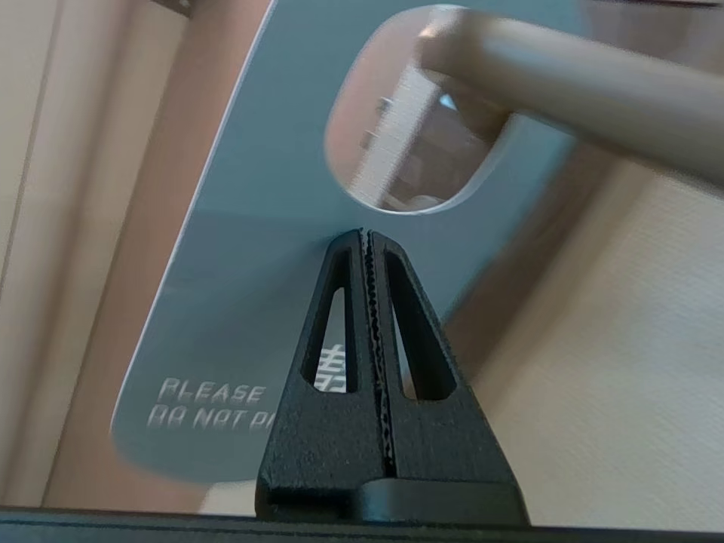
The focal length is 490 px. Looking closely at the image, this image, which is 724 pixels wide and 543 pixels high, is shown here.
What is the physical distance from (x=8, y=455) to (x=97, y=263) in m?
0.273

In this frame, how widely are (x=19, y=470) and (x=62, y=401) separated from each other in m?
0.112

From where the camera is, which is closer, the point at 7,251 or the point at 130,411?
the point at 130,411

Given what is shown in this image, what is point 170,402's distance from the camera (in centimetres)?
12.5

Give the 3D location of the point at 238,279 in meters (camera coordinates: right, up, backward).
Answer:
(-0.031, -0.002, -0.118)

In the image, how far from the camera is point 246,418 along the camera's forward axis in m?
0.140

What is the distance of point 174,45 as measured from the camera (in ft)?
1.449

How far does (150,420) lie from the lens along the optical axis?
0.409 feet

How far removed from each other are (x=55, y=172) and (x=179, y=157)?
0.111 metres

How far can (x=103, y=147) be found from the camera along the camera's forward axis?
42.8cm

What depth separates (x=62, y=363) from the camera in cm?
52.7

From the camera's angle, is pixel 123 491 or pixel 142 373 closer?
pixel 142 373

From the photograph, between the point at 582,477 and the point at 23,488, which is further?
the point at 23,488

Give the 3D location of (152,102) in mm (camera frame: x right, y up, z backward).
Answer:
(-204, 165, -454)

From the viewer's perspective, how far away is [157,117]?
46.7 cm

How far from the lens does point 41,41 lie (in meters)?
0.344

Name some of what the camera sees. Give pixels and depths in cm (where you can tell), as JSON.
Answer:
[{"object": "sign", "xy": [254, 250], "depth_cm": 11.6}, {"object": "door handle", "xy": [617, 128]}]

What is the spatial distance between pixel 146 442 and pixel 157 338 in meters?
0.034
